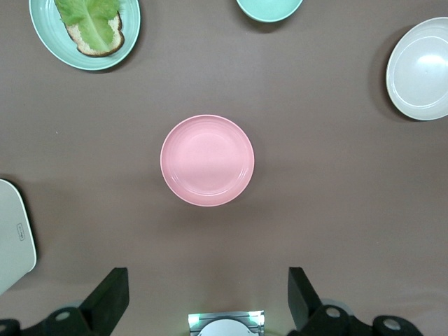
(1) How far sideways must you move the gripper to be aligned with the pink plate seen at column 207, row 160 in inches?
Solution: Left by 1.2 inches.
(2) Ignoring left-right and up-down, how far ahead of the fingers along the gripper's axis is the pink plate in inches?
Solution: 17.1 inches.
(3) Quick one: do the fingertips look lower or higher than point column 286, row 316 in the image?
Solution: Higher.
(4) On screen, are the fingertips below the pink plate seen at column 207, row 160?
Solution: Yes.
